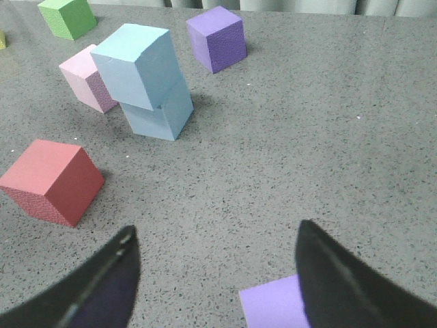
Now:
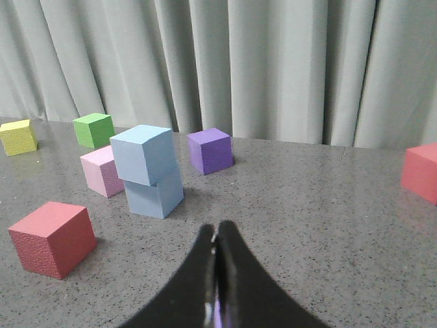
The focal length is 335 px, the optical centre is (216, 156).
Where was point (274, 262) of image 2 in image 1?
[310, 193]
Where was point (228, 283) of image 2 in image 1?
on the gripper
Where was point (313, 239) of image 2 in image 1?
[354, 160]
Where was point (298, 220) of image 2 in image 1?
[334, 133]
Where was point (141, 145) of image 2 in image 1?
[133, 63]
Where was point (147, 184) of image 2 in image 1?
[150, 108]
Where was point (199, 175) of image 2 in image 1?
[207, 74]
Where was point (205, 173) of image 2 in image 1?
[214, 72]
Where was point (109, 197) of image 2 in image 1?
[106, 112]
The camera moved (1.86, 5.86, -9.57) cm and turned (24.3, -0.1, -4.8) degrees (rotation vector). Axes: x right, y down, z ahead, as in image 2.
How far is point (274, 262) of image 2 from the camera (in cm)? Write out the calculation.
Same point in image 1: (310, 193)
Lens distortion: small
Without the rotation = (310, 193) rotated by (-24.3, 0.1, 4.8) degrees = (315, 364)
Disparity in y = 364 - 262 = 102 px
Pixels from centre = 364 - 156 = 208 px
Depth = (focal length × move down - pixels from centre × move ahead) / disparity = (335 × 5.86 - 208 × (-9.57)) / 102 = (1963.1 - (-1990.56)) / 102 = 3953.66 / 102 = 38.8 cm
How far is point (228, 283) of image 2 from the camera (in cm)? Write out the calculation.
Same point in image 1: it moves with the camera, so can't triangulate
Estimated depth ≈ 7.9 cm
